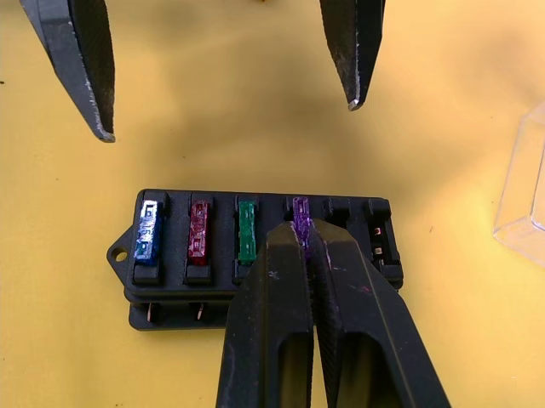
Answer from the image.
### Compare the point at [92, 354] with the point at [410, 141]: which one is closer to the camera?
A. the point at [92, 354] B. the point at [410, 141]
A.

### the point at [214, 101] further than 38 cm from cam
A. Yes B. No
B.

### What depth does the camera see the point at [469, 146] at?
A. 29.1 cm B. 48.0 cm C. 17.7 cm
C.

### Which lies at a shorter distance from the camera: the point at [513, 100] or the point at [356, 76]?
A. the point at [513, 100] B. the point at [356, 76]
B.

### What depth does the camera see the point at [66, 331] at?
A. 5.6 cm B. 11.1 cm
B.

